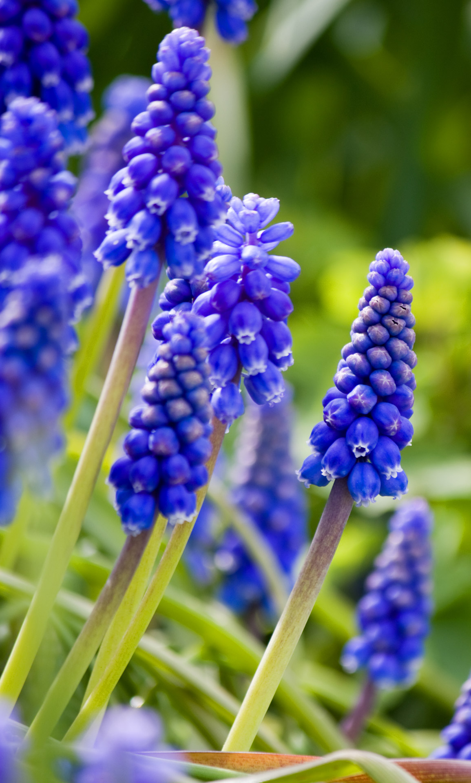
(1) To pick up the purple flower stem at pixel (292, 619), how wide is it across?
Solution: 0.4 centimetres
